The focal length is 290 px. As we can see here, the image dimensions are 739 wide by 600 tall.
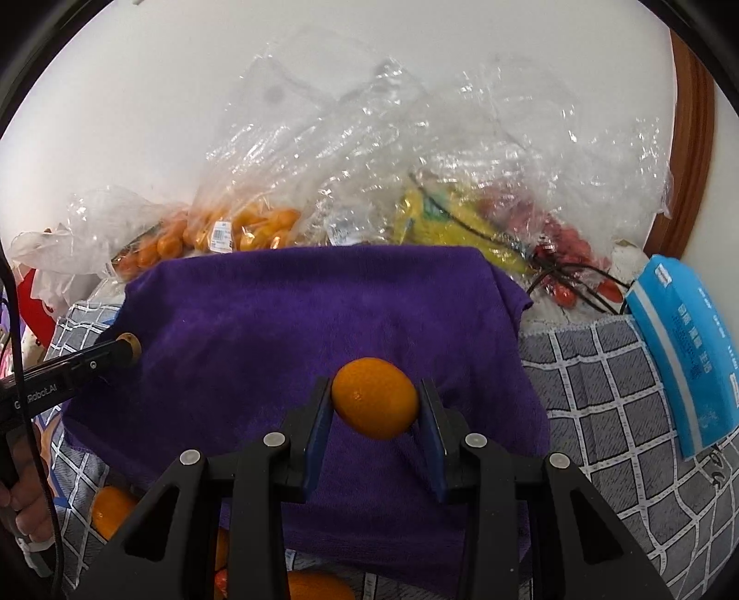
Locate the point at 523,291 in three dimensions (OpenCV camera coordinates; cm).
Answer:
(10.8, -1.7, 18.8)

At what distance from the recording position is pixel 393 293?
223 millimetres

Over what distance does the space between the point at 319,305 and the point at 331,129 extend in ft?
0.607

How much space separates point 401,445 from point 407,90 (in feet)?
1.052

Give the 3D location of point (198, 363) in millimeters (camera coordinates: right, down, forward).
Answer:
(-139, 38, 190)

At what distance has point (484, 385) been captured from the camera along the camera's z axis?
147mm

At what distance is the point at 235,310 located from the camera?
22.9 centimetres

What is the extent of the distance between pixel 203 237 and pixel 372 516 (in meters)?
0.354

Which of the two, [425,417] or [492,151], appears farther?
[492,151]

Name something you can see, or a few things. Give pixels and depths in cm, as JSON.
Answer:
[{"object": "orange", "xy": [375, 398], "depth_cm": 9.9}]

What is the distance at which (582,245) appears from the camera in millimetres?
214

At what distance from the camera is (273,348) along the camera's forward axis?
19.8cm

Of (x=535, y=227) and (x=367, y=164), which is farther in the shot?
(x=367, y=164)

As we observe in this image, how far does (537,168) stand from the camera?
0.564ft

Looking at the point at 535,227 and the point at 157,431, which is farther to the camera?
the point at 535,227

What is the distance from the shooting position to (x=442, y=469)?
68 mm

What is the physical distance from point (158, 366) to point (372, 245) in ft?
0.691

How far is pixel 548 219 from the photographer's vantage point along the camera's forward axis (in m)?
0.209
